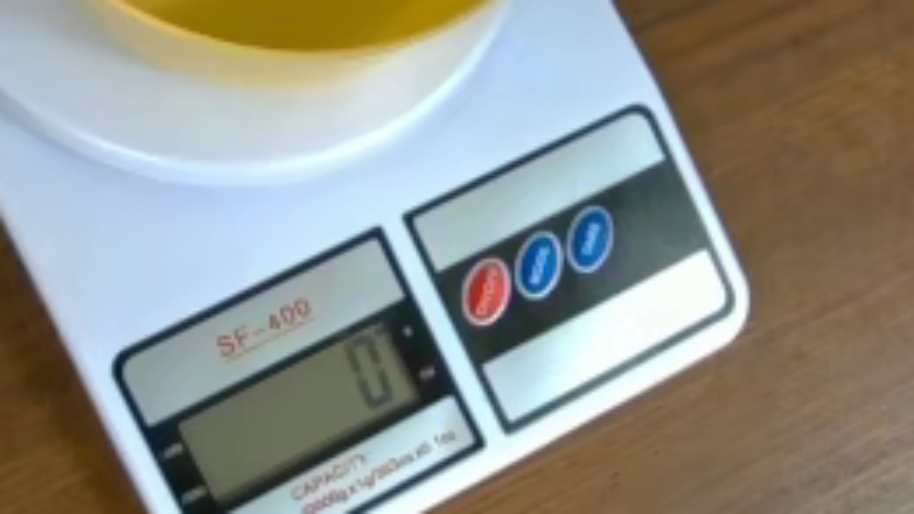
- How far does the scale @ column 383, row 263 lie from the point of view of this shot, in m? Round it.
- The depth is 0.26 m.
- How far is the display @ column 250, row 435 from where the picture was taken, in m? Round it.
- The depth is 0.25 m.
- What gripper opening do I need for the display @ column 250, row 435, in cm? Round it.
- Approximately 2 cm.
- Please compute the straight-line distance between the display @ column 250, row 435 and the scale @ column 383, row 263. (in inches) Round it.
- That's roughly 2 in.
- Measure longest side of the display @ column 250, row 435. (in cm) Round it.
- About 5 cm, I think.
